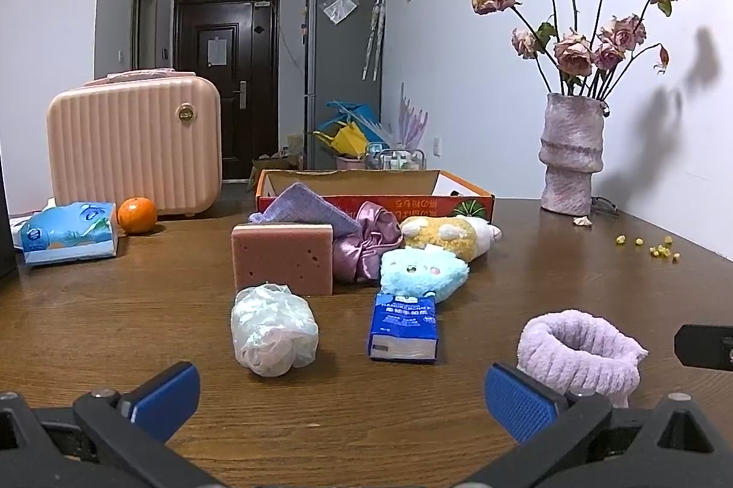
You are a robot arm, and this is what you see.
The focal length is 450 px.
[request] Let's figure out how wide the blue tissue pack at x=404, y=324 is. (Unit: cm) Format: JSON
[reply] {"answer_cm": 5}
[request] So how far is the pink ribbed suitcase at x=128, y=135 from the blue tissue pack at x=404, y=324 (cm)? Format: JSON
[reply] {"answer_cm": 56}
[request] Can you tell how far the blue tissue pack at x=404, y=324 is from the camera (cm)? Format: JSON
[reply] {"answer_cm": 35}
